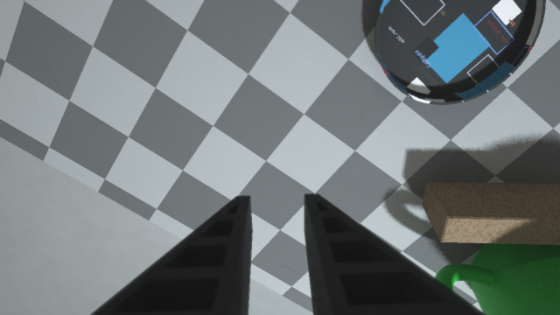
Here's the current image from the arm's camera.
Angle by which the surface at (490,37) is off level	0 deg
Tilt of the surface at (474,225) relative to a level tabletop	0 deg
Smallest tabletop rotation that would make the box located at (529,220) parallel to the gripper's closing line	0 deg
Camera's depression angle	62 deg
